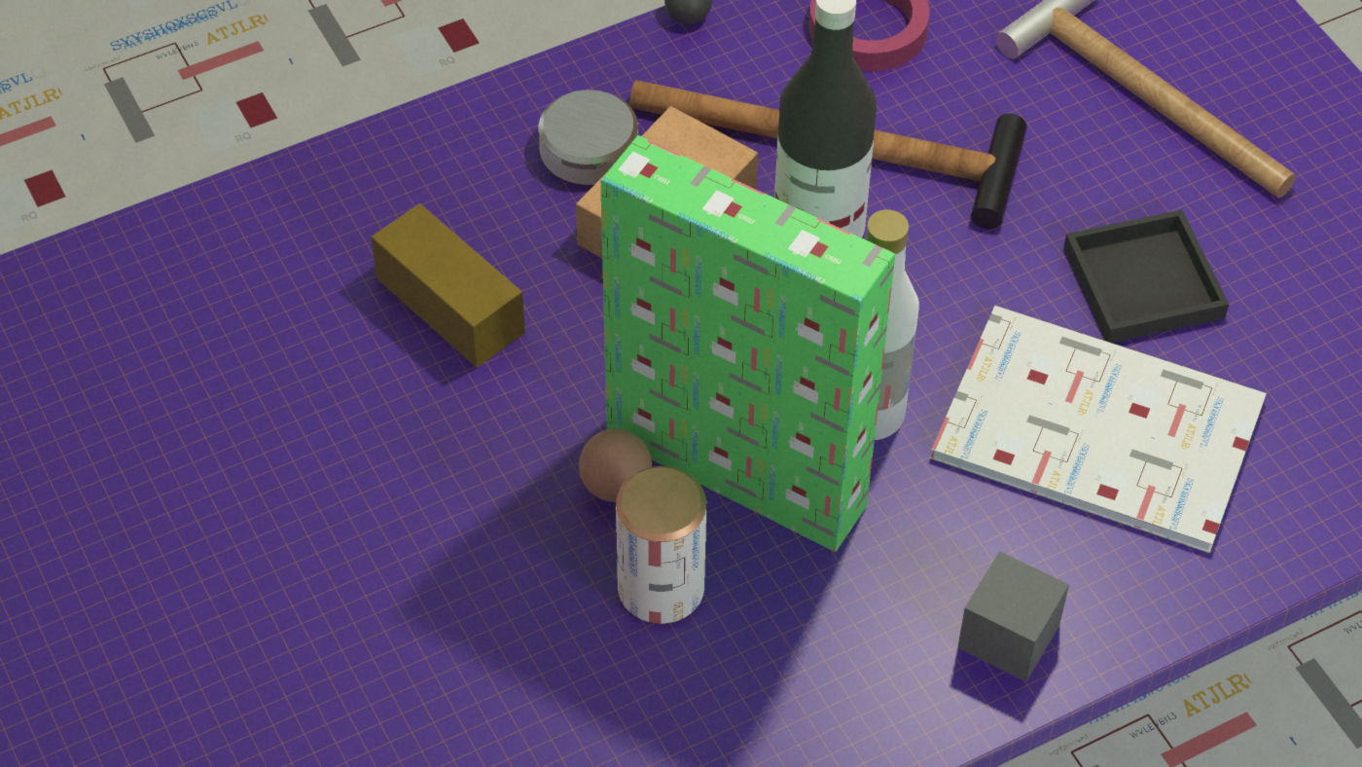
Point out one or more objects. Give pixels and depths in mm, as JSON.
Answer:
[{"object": "box", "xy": [448, 284], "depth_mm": 2157}]

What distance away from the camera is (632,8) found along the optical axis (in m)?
3.374

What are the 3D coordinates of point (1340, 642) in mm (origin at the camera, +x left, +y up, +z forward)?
(-695, -273, 2832)

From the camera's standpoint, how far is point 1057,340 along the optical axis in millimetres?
2182

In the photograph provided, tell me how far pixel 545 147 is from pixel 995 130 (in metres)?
0.387

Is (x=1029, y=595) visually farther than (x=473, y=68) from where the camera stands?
No

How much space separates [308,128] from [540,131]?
102.3cm

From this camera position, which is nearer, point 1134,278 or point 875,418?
point 875,418

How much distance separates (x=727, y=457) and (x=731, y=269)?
22.9cm

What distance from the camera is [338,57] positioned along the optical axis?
10.892 ft

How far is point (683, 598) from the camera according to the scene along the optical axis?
2009 millimetres

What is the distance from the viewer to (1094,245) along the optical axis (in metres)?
2.254

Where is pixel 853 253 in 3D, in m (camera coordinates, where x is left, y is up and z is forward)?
(-0.119, 0.089, 1.847)

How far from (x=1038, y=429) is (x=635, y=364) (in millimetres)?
335

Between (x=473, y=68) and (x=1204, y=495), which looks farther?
(x=473, y=68)

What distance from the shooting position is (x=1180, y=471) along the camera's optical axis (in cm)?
210.6

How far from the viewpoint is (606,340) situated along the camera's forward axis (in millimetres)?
2032

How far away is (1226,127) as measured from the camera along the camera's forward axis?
230.6 centimetres
